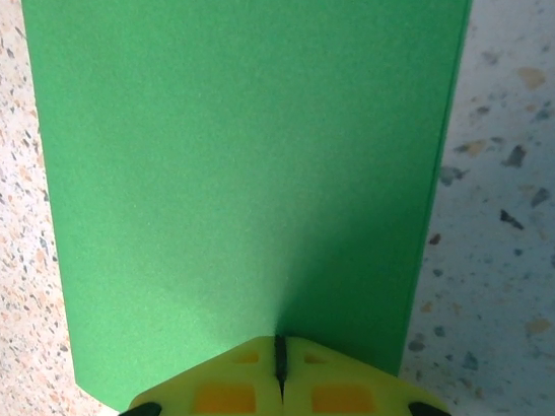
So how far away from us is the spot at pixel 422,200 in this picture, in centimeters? Maybe 6.7 centimeters.
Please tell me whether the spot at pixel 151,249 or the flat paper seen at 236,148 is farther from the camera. The farther one is the spot at pixel 151,249.
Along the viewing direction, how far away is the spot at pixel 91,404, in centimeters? Looks like 14.5 centimeters.
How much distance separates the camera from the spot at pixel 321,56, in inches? That's 2.7 inches.
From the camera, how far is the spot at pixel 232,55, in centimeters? Approximately 7.5 centimeters.
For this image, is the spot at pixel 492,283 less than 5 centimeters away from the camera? No.
